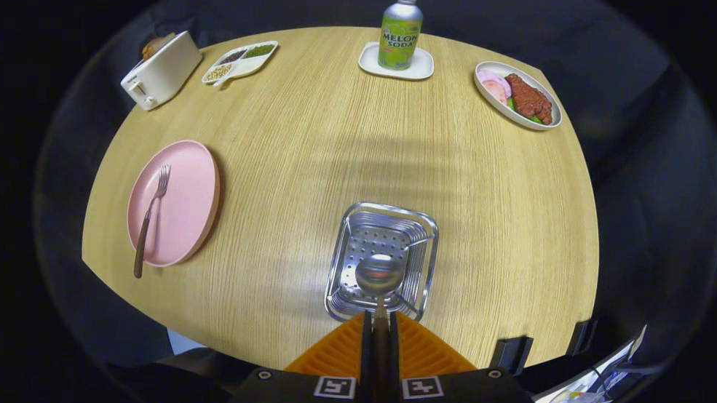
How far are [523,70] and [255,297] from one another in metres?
0.740

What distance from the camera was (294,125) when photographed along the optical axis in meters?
0.328

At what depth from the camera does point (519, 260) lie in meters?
0.244

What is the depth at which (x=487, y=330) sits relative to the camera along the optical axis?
0.712ft

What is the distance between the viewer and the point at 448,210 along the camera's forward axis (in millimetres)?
271

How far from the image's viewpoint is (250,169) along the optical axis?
30.3 centimetres

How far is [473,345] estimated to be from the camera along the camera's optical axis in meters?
0.212

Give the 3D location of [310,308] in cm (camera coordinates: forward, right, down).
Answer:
(24.2, -5.8, 13.8)

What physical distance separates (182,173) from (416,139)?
35.6 cm

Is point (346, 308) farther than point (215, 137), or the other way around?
point (215, 137)

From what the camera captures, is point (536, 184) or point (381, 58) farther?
point (381, 58)

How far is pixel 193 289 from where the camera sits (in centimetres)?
25.1

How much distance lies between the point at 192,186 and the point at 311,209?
194mm

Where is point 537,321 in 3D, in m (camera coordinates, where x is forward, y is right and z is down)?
(0.213, 0.238, 0.182)

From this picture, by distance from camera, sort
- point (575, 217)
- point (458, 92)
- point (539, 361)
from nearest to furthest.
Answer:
point (539, 361)
point (575, 217)
point (458, 92)

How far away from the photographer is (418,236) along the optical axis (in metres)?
0.257

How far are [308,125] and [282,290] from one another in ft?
0.837
